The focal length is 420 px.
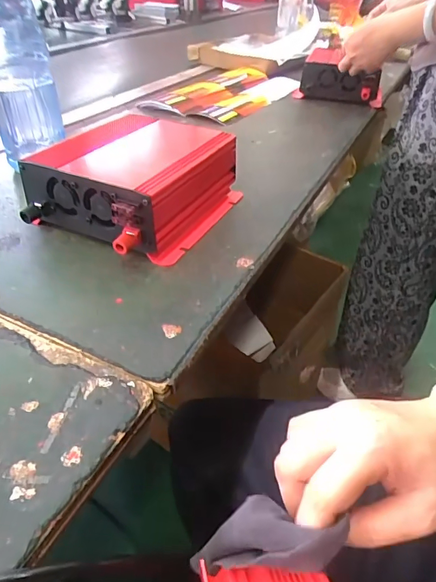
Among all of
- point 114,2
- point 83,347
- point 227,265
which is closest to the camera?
point 83,347

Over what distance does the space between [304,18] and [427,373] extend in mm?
1121

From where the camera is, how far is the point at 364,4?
124.4 cm

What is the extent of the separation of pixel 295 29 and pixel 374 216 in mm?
684

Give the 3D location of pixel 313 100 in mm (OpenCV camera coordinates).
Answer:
(175, -348, 768)

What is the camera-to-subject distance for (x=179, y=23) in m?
1.339

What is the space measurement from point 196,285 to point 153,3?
1.443 metres

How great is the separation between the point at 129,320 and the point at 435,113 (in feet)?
1.927

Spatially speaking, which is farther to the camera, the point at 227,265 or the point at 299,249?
the point at 299,249

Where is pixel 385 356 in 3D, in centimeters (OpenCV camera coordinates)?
(39.5, 15.4, 99.2)

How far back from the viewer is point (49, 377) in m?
0.269

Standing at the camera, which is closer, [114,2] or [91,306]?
[91,306]

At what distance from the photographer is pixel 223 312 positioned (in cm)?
32.7

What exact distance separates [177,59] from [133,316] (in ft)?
3.599

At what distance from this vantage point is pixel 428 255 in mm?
795

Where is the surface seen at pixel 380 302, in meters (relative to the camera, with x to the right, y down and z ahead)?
(0.342, 0.025, 0.886)

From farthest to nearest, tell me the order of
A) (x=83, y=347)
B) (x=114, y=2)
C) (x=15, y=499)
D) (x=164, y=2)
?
(x=164, y=2)
(x=114, y=2)
(x=83, y=347)
(x=15, y=499)

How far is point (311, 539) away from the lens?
21.4 centimetres

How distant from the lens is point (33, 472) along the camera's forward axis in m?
0.221

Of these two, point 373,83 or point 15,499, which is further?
point 373,83

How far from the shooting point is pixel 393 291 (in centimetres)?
84.9

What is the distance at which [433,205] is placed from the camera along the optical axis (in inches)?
27.69
